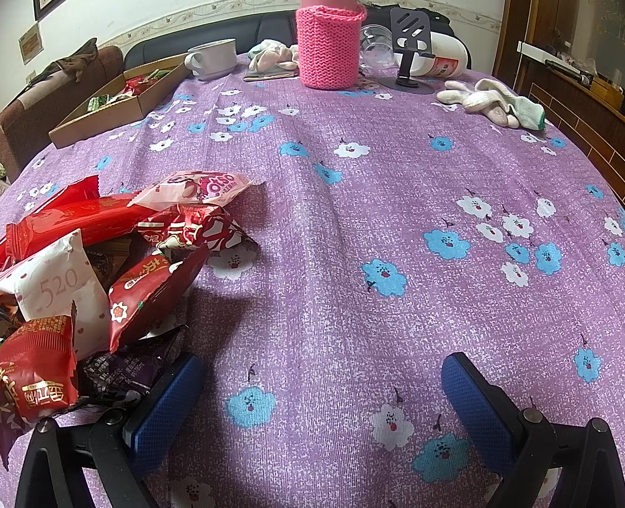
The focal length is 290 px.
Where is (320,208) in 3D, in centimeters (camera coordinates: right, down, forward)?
(0.4, -2.5, 15.8)

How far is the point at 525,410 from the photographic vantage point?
0.057m

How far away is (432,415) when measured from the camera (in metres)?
0.091

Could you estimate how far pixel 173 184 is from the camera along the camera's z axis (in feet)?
0.481

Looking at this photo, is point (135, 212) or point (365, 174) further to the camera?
point (365, 174)

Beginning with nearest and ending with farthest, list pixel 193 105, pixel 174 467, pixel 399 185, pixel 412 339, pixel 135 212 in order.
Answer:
pixel 174 467 → pixel 412 339 → pixel 135 212 → pixel 399 185 → pixel 193 105

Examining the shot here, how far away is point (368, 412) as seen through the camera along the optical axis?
0.301ft

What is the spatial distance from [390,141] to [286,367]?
19.7cm

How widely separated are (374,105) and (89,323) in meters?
0.311

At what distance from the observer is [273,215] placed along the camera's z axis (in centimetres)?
16.2

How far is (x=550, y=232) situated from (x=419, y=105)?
208 millimetres

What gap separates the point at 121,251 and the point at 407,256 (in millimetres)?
160

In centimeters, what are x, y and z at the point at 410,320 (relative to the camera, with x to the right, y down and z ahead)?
(4.3, 2.9, 11.9)

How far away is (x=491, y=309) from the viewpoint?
0.389 ft

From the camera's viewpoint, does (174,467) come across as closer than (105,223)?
Yes

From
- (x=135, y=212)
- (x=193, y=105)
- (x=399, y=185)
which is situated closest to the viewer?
(x=135, y=212)

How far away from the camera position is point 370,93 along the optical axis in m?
0.307

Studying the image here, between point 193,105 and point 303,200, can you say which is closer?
point 303,200

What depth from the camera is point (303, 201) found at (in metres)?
0.158

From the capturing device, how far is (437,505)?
0.066m

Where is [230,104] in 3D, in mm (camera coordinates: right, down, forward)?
(-94, -173, 287)

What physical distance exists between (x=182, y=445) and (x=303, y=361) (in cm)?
6.1

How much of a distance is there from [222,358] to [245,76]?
0.408m
